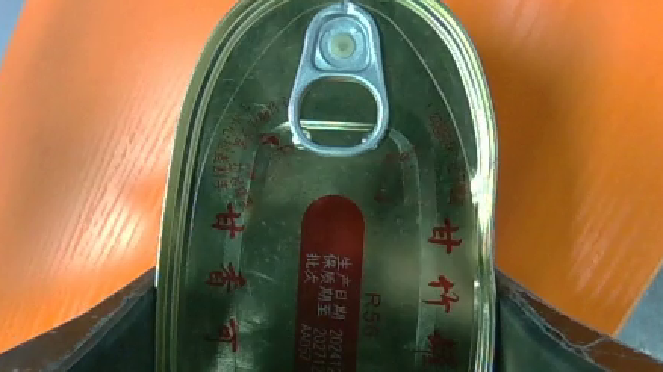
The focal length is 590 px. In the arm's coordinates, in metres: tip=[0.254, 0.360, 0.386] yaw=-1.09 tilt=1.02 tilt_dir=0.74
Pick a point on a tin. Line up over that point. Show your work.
Tin: at (326, 263)
Where the gripper would land: (324, 286)
Gap right in the image ~ 0.011 m
Gap up in the image ~ 0.006 m
Image right, in the arm's axes = (cos(yaw), sin(yaw)) = (cos(-1.09), sin(-1.09)) = (0.462, -0.887)
Image up, in the arm's axes = (-sin(yaw), cos(yaw)) = (0.887, 0.462)
Move = gap right * image right + gap up * image up = 0.011 * (0.462, -0.887) + 0.006 * (0.887, 0.462) = (0.010, -0.007) m
Goal = tip + move = (0.254, 0.360) + (0.010, -0.007) = (0.264, 0.353) m
Distance to move = sqrt(0.010**2 + (-0.007)**2) = 0.012 m
Lined up before the move (within 0.02 m)? 0.012 < 0.02, so yes
